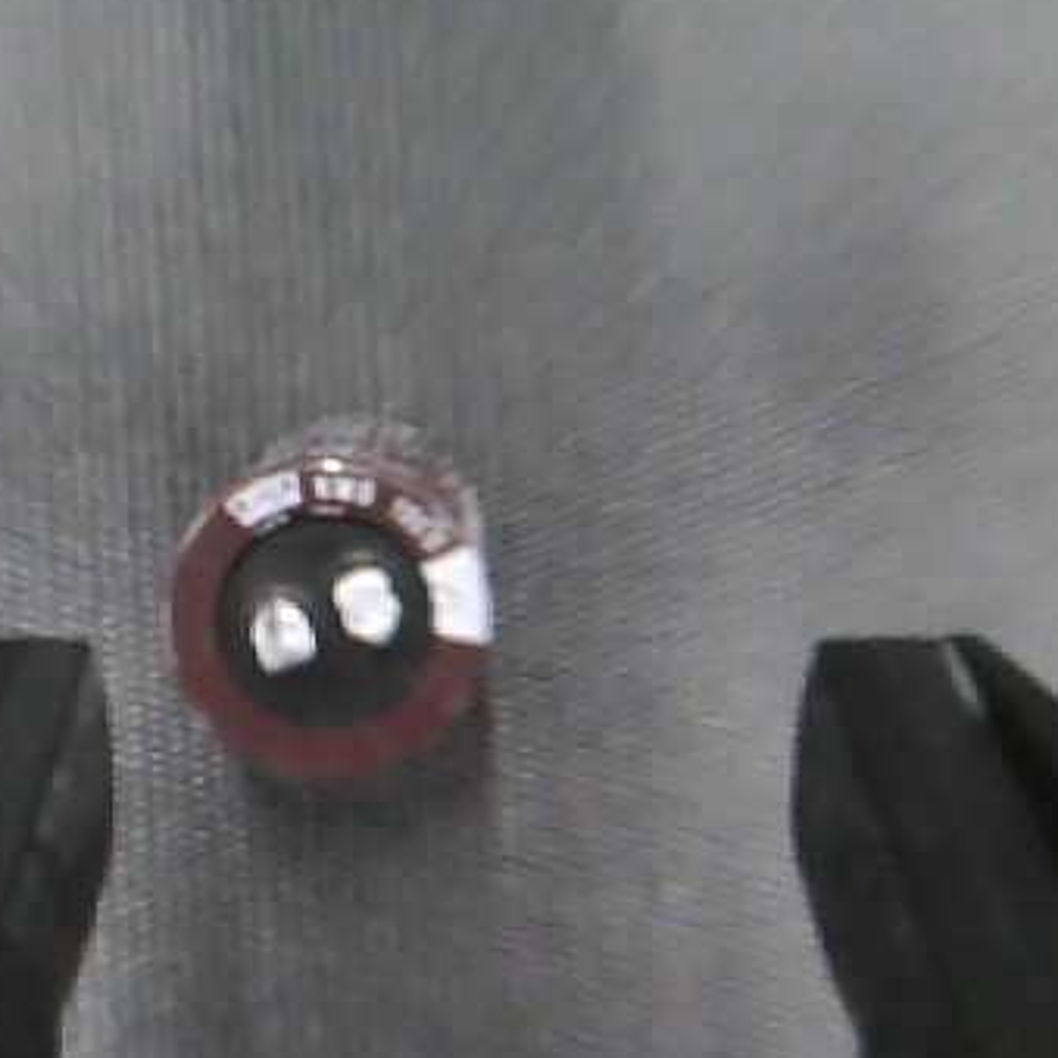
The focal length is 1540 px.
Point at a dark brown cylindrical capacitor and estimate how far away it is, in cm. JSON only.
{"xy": [332, 613], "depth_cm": 15.0}
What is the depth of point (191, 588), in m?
0.153
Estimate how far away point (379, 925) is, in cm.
19.1
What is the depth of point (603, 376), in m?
0.189
